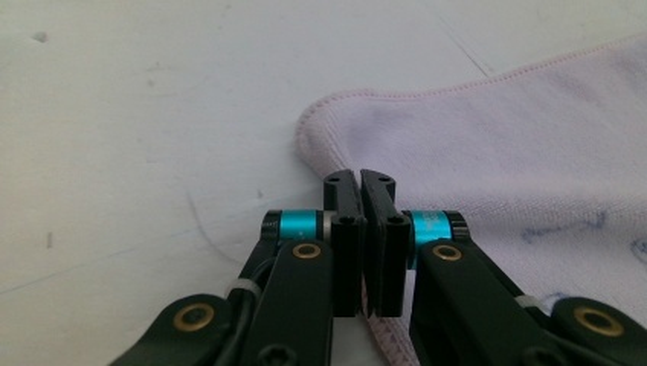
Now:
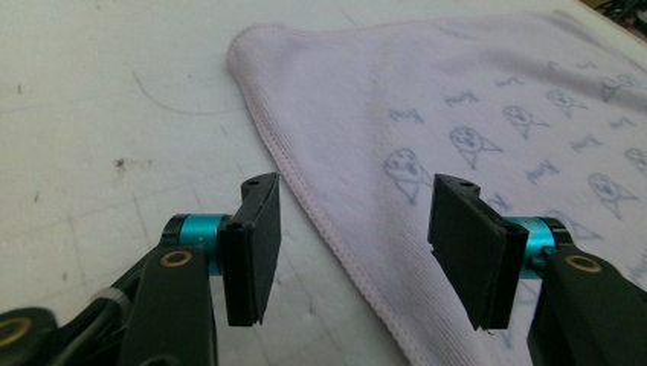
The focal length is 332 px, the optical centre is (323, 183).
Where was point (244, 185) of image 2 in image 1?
on the gripper
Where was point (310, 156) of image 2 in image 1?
hidden
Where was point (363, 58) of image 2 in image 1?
[495, 134]
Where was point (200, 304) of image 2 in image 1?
on the gripper
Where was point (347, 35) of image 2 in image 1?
[468, 92]
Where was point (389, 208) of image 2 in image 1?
out of view
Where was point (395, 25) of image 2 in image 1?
[535, 64]
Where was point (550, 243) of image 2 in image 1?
on the gripper
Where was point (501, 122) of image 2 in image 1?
out of view
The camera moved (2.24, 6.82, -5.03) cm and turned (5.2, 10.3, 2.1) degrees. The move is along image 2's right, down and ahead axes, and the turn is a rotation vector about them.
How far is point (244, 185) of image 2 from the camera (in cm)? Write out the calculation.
In image 1: it moves with the camera, so can't triangulate
Estimated depth ≈ 9.3 cm
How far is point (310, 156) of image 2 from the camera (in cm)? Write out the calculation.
In image 1: hidden, so can't triangulate
Estimated depth ≈ 14.9 cm
